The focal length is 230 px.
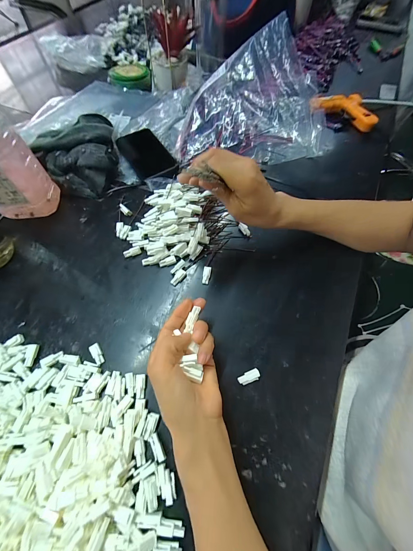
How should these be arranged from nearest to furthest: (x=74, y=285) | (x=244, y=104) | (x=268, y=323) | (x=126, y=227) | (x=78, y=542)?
(x=78, y=542) → (x=268, y=323) → (x=74, y=285) → (x=126, y=227) → (x=244, y=104)

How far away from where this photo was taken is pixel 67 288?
333 millimetres

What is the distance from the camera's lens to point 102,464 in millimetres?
220

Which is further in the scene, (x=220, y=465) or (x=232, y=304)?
(x=232, y=304)

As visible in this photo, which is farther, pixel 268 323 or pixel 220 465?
pixel 268 323

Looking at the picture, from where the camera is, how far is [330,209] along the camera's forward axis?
1.079ft

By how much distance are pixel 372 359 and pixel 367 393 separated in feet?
0.164

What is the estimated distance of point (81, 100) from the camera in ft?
1.814

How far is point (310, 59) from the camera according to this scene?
25.07 inches

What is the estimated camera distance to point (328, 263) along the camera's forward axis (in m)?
0.346

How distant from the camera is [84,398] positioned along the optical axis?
0.842 ft

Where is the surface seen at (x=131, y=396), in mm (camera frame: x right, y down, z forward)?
(-84, 136, 260)

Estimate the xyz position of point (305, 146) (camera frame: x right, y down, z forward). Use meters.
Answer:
(0.202, -0.264, 0.474)

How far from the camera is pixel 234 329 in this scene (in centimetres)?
30.2

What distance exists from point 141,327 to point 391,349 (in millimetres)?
322

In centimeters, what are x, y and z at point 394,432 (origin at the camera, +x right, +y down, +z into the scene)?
(18.1, 15.1, 22.4)

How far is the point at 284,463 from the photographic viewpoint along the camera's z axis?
236mm

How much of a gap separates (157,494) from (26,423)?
15.3 centimetres

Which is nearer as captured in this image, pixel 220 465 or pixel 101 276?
pixel 220 465

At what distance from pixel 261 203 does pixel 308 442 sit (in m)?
0.265

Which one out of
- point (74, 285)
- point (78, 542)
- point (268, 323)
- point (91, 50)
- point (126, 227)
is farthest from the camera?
point (91, 50)

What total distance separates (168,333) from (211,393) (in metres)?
0.078

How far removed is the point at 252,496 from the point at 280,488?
1.10 inches
